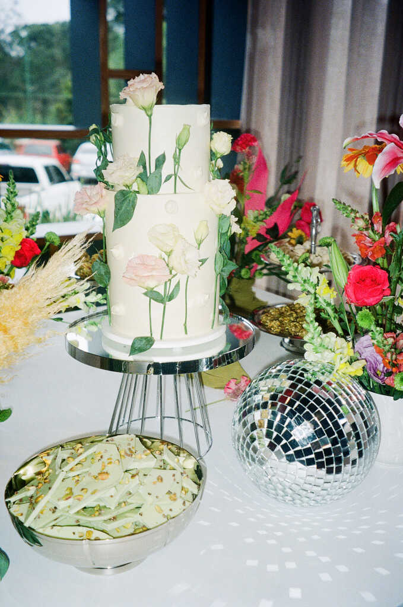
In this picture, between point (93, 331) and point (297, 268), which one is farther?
point (93, 331)

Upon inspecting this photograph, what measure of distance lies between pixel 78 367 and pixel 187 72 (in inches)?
103

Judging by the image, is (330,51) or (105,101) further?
(105,101)

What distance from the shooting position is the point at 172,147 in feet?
2.70

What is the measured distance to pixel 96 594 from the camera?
0.67m

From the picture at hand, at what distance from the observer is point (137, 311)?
86cm

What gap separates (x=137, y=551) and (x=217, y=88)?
331 cm

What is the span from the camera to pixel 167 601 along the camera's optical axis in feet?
2.16

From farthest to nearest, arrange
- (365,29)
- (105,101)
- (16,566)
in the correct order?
(105,101) → (365,29) → (16,566)

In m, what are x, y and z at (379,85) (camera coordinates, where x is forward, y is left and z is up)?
(2.44, -0.78, 0.96)

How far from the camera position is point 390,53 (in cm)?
237

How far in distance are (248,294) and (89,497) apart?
92 cm

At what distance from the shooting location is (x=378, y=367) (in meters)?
0.87

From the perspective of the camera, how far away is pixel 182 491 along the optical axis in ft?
2.28

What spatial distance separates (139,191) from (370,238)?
0.38 metres

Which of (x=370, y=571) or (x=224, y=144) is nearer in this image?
(x=370, y=571)

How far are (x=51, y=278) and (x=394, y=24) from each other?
212cm

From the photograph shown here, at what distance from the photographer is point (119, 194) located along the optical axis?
792mm

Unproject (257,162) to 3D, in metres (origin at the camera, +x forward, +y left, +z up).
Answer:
(1.45, -0.15, 0.37)

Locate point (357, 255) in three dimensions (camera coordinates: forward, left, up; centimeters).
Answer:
(144, -40, 13)

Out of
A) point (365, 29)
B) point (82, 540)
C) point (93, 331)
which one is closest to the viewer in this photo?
point (82, 540)

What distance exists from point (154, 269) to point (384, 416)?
44 cm

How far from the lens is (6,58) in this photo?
3.13 meters
